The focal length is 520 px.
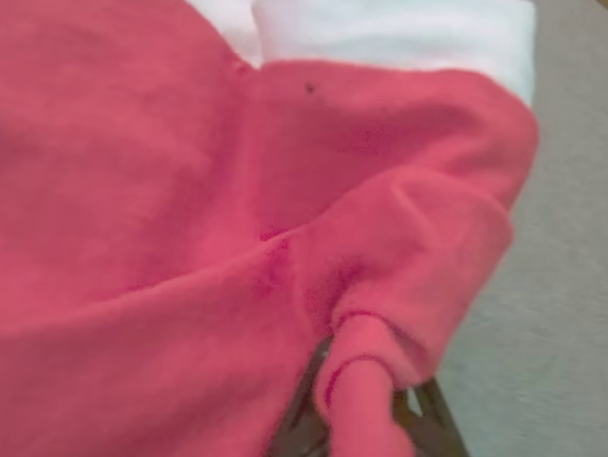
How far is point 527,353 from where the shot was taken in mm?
182

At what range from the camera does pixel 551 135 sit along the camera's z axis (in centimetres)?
23.9

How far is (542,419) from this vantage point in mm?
172

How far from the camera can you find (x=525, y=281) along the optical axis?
196 mm

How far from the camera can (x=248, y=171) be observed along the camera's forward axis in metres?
0.15

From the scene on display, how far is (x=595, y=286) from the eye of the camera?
0.21 meters

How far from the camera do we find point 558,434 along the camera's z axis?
0.17m

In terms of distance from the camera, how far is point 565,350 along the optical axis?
0.622 feet

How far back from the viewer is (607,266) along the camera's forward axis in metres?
0.22
